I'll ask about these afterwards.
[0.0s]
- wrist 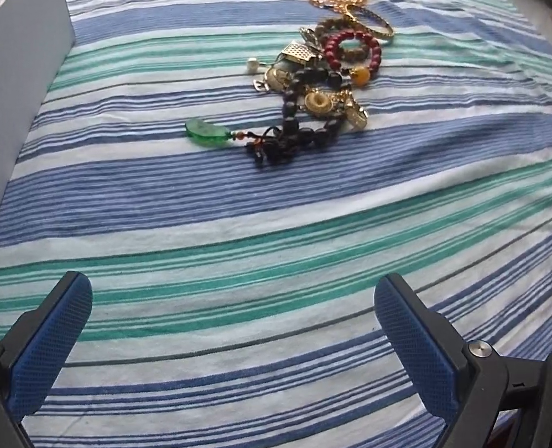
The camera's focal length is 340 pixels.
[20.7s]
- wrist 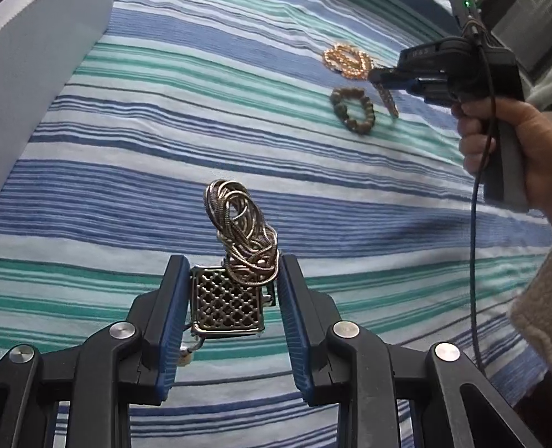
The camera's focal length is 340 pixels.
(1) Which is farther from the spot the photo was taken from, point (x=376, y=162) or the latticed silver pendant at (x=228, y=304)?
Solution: point (x=376, y=162)
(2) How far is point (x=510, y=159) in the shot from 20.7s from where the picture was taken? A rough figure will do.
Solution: 227 millimeters
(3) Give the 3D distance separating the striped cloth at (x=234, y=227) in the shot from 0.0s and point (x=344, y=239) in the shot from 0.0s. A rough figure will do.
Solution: 68 millimeters
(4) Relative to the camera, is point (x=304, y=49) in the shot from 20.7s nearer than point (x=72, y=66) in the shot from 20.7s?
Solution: no
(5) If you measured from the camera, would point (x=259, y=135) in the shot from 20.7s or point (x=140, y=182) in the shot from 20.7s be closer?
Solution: point (x=140, y=182) in the shot from 20.7s
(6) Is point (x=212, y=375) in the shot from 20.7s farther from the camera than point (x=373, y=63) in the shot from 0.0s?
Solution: no
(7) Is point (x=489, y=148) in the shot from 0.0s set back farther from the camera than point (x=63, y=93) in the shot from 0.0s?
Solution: yes
